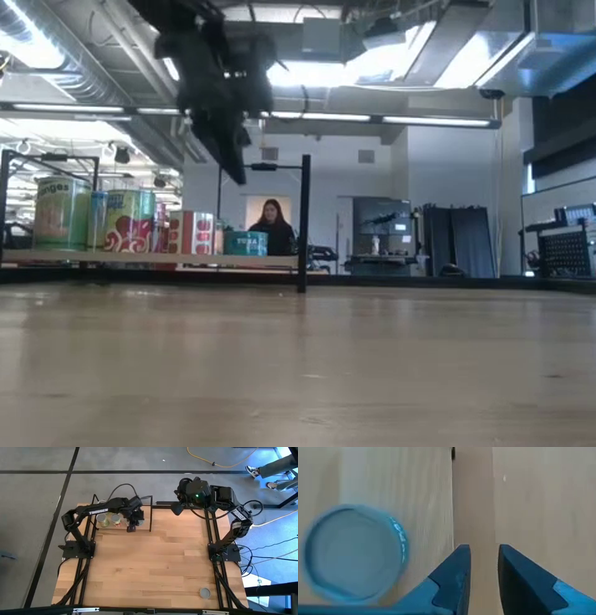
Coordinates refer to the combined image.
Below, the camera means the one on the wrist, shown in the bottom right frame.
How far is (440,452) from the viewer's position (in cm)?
20.1

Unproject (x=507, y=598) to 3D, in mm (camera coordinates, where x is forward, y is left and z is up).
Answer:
(91, -21, -23)

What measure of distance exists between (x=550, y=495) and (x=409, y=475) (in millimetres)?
133

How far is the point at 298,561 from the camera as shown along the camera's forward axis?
0.206m

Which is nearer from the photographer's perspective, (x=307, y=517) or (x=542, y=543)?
(x=307, y=517)

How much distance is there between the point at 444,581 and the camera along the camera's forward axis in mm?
73

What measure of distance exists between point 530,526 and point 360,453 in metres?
0.160

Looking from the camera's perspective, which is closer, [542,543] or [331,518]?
[331,518]

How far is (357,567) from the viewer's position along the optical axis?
0.185 m

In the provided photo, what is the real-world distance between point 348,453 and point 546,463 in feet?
0.574

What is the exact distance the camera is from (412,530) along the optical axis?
20.3cm

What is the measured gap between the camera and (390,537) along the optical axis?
0.613ft

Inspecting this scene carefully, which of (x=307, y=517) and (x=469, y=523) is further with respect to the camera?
(x=469, y=523)

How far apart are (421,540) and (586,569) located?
0.513 ft

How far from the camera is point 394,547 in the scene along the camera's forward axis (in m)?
0.186

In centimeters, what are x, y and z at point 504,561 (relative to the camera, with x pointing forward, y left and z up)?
(9.2, -2.0, -1.0)

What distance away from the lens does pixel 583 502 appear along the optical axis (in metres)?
0.242
